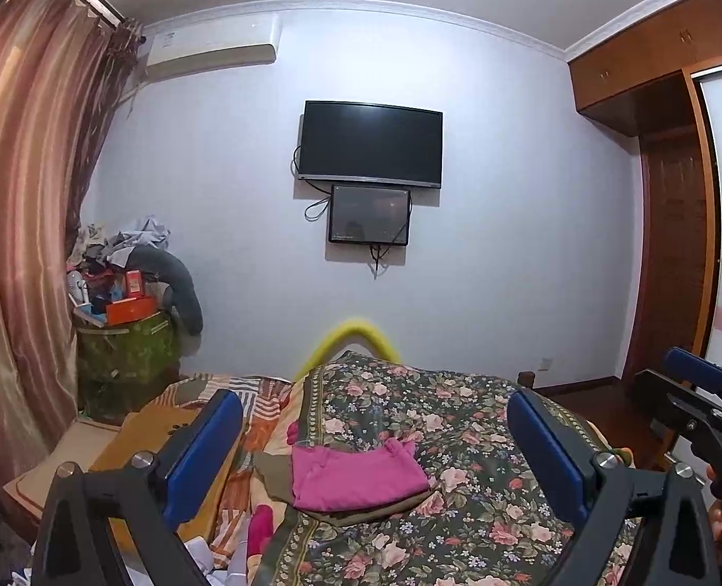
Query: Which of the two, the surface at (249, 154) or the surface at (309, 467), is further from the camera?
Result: The surface at (249, 154).
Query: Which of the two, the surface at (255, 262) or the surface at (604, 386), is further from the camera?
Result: The surface at (604, 386).
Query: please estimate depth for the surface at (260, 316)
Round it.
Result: 1.7 m.
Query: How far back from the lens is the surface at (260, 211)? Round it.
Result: 1.6 m.
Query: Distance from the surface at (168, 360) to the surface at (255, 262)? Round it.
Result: 0.7 m.
